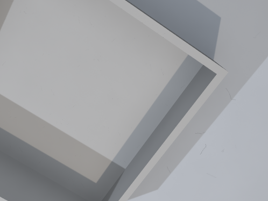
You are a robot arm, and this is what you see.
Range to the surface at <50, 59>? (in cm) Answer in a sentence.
In this image, the depth of the surface at <50, 59> is roughly 26.0 cm.
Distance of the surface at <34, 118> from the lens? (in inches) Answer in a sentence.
From the viewpoint of this photo, the surface at <34, 118> is 11.1 in away.
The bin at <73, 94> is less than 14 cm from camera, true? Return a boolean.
false
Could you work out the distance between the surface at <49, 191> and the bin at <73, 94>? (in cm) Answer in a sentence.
A string stretched from the surface at <49, 191> to the bin at <73, 94> would measure 11.3 cm.
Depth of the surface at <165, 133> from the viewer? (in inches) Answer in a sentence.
The camera sees the surface at <165, 133> at a depth of 9.0 in.
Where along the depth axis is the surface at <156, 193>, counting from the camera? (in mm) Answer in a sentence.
The range from the camera to the surface at <156, 193> is 300 mm.
